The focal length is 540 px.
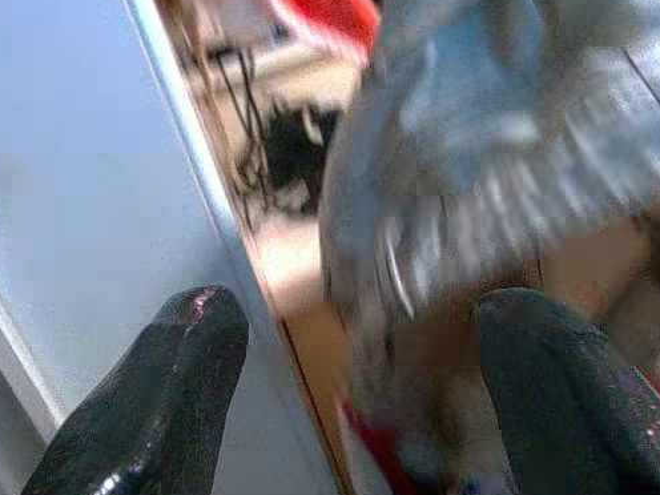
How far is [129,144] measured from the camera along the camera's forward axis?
278 millimetres

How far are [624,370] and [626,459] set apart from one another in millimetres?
12

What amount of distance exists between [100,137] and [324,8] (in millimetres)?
239

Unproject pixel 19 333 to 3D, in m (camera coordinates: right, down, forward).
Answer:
(-0.167, 0.046, 0.284)

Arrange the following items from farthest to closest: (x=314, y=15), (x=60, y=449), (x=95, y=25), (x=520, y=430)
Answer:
(x=314, y=15) → (x=95, y=25) → (x=520, y=430) → (x=60, y=449)

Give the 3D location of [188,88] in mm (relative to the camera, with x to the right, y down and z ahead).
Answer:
(-74, -83, 283)

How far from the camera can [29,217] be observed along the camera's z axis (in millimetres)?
276

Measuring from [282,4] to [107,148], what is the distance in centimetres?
22.5

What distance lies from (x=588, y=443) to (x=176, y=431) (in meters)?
0.049

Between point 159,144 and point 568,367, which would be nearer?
point 568,367

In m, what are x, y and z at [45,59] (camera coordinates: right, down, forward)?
(-0.137, -0.091, 0.257)

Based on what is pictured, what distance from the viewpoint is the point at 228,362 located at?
8.9 centimetres

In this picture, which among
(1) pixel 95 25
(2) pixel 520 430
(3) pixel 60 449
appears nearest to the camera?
(3) pixel 60 449

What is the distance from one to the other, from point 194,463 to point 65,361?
0.862 feet

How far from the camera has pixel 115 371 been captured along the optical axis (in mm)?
70

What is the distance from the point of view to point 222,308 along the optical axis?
0.089m

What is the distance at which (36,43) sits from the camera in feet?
0.836

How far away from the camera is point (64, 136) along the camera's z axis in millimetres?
269

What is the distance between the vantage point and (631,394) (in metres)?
0.063

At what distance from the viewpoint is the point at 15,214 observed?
10.75 inches

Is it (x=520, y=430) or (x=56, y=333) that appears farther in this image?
(x=56, y=333)
